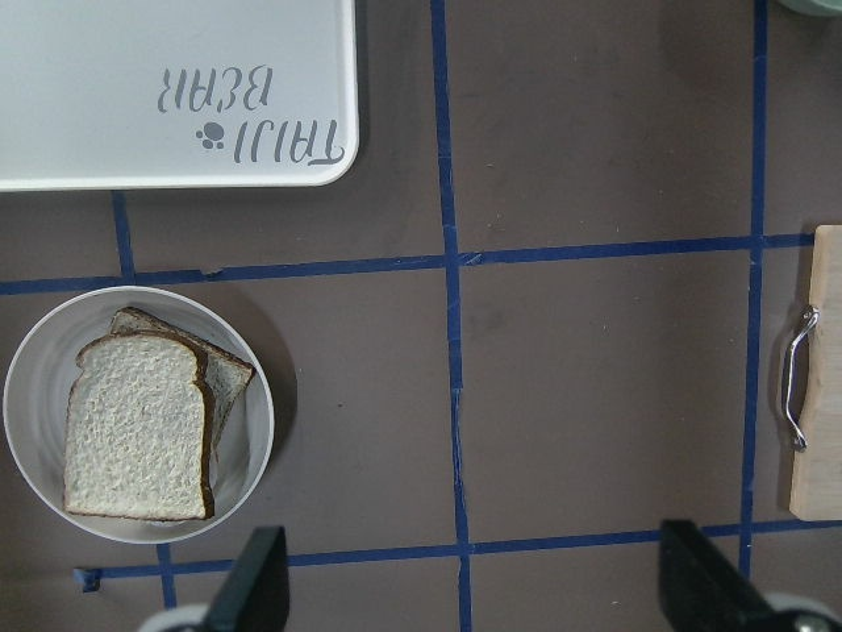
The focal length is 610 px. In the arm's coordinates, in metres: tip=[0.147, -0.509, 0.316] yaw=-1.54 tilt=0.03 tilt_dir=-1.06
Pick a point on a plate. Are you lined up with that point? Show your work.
Plate: pixel (42, 371)
Spot straight below the gripper: (428, 351)
Error right in the image ≈ -0.290 m
Error up in the image ≈ -0.005 m
Image right, in the arm's axes = (cos(yaw), sin(yaw)) = (cos(-1.54), sin(-1.54)) = (0.031, -1.000)
Image up, in the arm's axes = (-sin(yaw), cos(yaw)) = (1.000, 0.031)
Move = error right × image right + error up × image up = -0.290 × (0.031, -1.000) + (-0.005) × (1.000, 0.031) = (-0.014, 0.290) m
Goal = tip + move = (0.147, -0.509) + (-0.014, 0.290) = (0.133, -0.219) m
Distance to move = √((-0.014)² + 0.290²) = 0.290 m
Lined up (within 0.02 m)? 0.290 ≥ 0.02, so no
